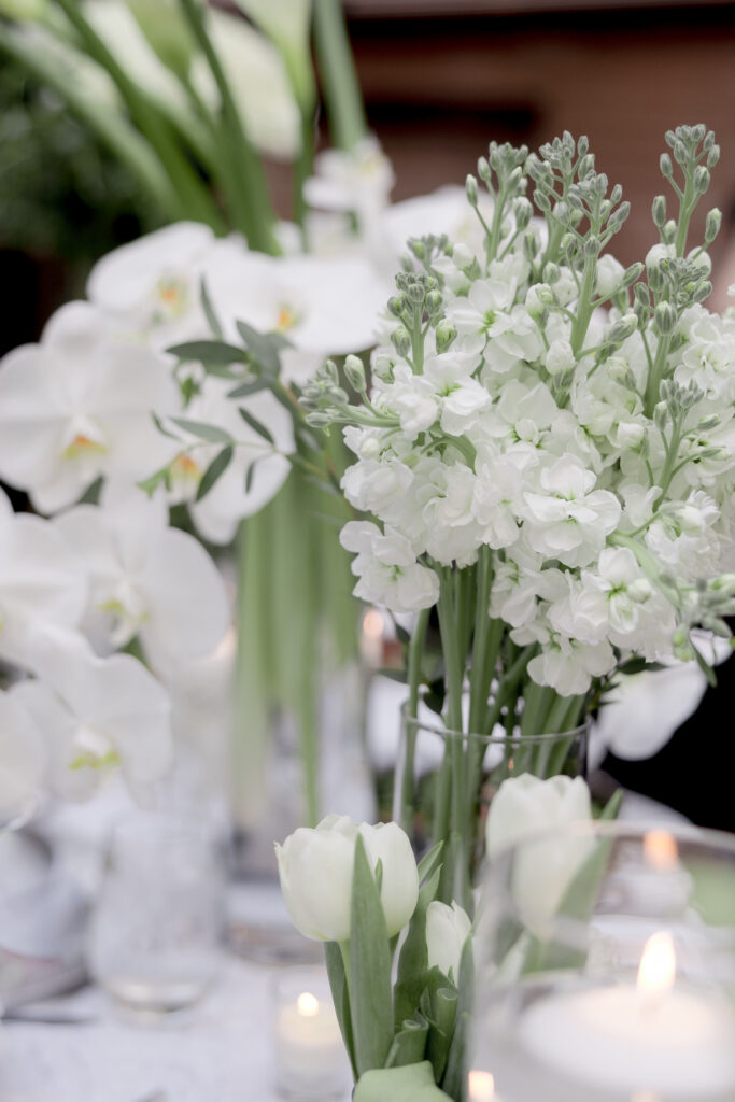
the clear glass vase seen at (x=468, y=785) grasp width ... 9.0 cm
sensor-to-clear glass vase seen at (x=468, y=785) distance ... 72.7 cm
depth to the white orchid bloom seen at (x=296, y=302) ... 97.0 cm
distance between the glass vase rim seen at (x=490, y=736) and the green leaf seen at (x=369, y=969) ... 11.4 cm
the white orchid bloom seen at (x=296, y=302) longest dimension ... 9.9 cm
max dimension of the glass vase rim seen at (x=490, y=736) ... 7.8 cm
